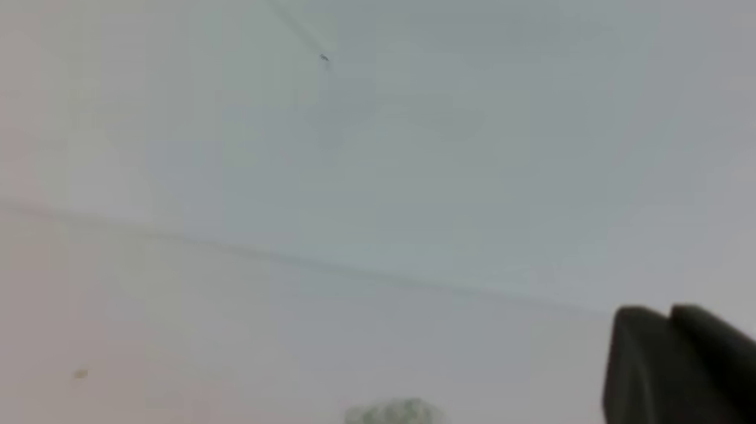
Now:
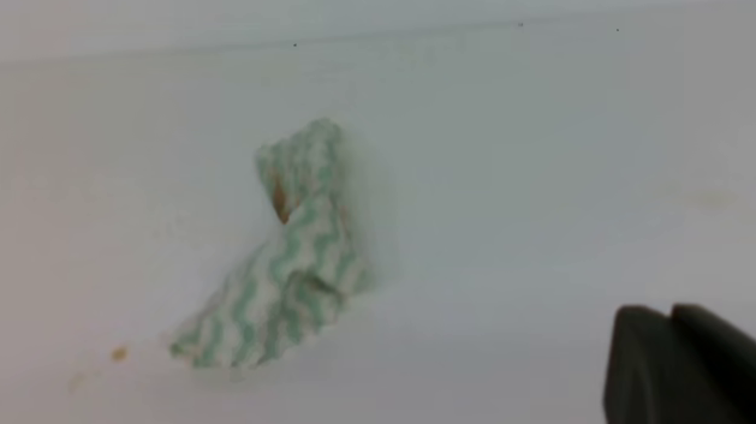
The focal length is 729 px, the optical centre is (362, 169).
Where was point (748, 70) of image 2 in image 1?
out of view
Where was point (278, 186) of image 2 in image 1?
out of view
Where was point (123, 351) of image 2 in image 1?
out of view
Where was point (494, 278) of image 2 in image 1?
out of view
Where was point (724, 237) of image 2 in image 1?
out of view
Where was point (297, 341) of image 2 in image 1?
out of view
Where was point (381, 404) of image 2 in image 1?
out of view
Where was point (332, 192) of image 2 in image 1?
out of view
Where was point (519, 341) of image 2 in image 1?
out of view
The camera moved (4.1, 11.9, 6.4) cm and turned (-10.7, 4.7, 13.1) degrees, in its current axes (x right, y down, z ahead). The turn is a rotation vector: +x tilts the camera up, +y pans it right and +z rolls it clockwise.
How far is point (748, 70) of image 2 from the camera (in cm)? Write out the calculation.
Same point in image 1: out of view, so can't triangulate
Depth ~ 52.8 cm
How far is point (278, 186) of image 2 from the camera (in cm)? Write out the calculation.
Same point in image 1: out of view, so can't triangulate
Depth ~ 46.4 cm
